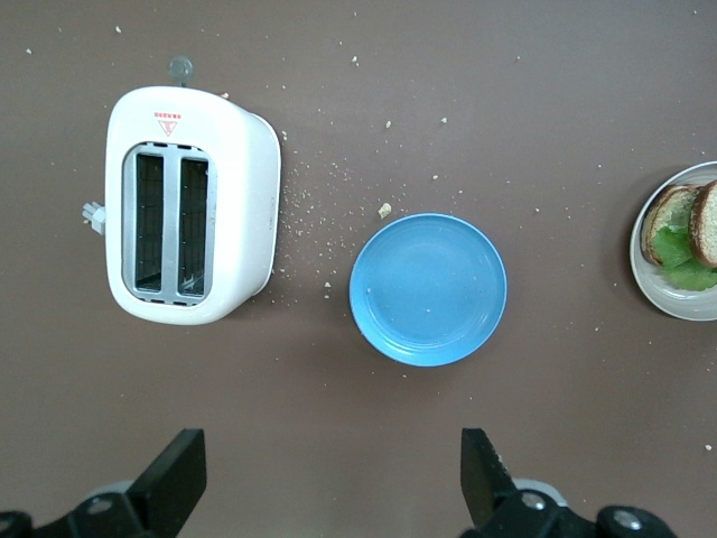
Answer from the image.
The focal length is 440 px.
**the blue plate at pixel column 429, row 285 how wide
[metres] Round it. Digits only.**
0.20

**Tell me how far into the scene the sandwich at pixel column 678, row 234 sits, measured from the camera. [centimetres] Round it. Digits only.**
51

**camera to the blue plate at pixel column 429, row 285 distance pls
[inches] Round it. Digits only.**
22

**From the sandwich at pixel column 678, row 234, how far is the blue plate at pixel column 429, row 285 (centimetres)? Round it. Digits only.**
30

